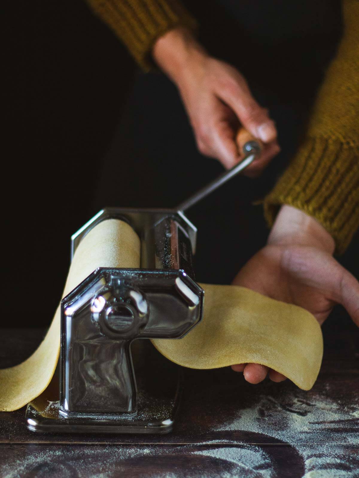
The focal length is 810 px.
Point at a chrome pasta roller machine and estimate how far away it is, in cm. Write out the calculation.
Position in the image: (121, 319)
Edges: (78, 431), (241, 137)
Size in the image = sqrt((241 - 78)^2 + (431 - 137)^2) = 336 px
Real size: about 23.0 cm
Distance = focal length * real size / size in the image = 810 * 23.0 / 336 = 55.4 cm
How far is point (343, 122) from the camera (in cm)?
75.2
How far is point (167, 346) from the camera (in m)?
0.575
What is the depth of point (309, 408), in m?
0.588
